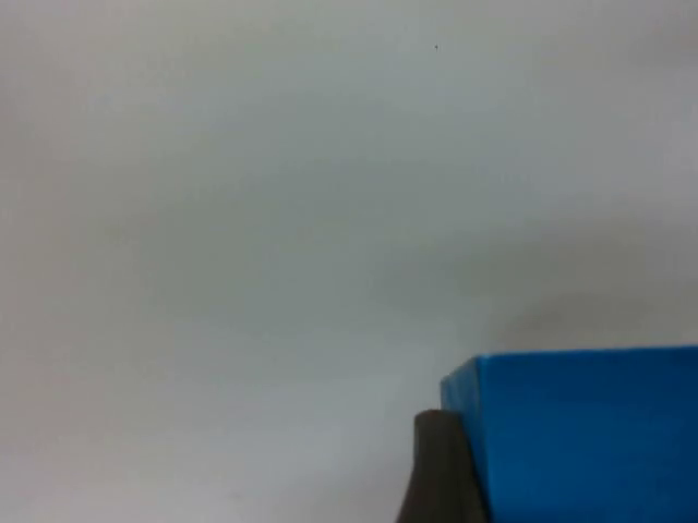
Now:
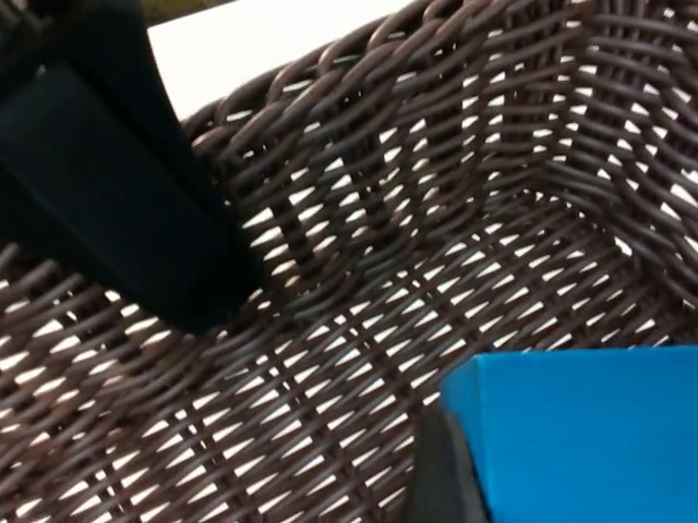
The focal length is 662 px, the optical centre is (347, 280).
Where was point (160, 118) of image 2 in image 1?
moved
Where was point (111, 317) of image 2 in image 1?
moved
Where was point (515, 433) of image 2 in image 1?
moved
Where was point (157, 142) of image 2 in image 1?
moved
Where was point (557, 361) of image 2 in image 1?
moved
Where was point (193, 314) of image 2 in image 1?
out of view
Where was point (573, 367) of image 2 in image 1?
moved
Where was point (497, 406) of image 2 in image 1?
moved
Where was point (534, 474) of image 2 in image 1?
moved
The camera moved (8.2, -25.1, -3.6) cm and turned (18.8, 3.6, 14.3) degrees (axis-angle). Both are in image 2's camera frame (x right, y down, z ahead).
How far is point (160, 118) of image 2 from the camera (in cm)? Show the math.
In image 1: it moved, so can't triangulate
Estimated depth: about 12.9 cm
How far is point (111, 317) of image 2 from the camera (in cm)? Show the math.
In image 1: it moved, so can't triangulate
Estimated depth: about 15.4 cm
